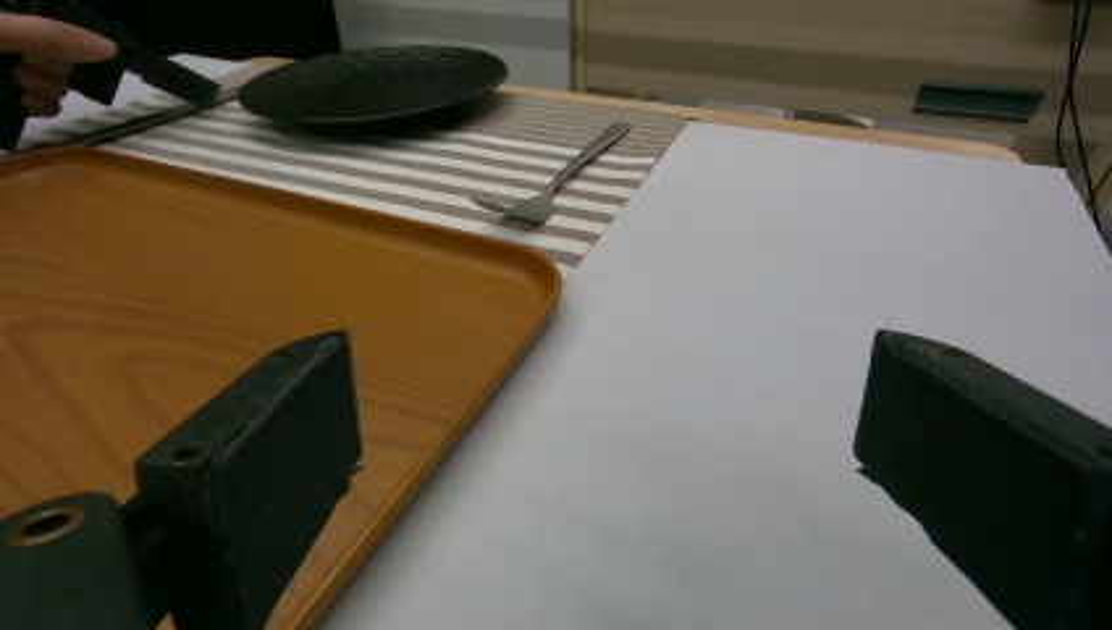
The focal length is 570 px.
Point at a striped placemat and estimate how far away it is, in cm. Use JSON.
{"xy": [489, 153], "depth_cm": 37.9}
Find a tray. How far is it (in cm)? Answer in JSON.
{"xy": [174, 269], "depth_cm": 26.7}
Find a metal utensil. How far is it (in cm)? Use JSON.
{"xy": [533, 208], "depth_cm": 31.3}
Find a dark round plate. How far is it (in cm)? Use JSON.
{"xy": [386, 85], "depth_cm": 48.6}
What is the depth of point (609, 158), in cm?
36.9
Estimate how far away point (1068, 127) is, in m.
1.140
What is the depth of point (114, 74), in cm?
39.1
